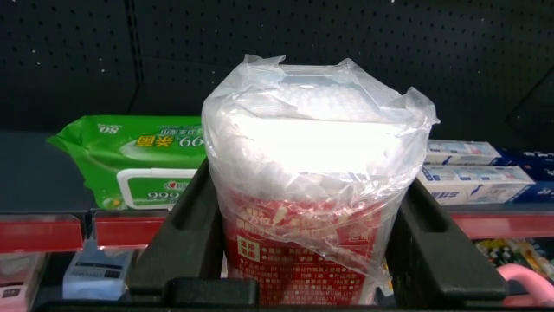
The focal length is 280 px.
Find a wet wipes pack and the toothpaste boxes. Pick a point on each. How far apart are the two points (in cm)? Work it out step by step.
Wet wipes pack: pixel (129, 164), depth ≈ 25.1 cm
Toothpaste boxes: pixel (485, 173), depth ≈ 42.7 cm
Offset in the image plane ≈ 44.3 cm
Depth offset = 42.7 − 25.1 = 17.6 cm
Total distance = √(offset in the image plane² + depth offset²) = √(44.3² + 17.6²) = 47.7 cm
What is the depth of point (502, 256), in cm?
93.8
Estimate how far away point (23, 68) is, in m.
0.457
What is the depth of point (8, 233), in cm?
28.6
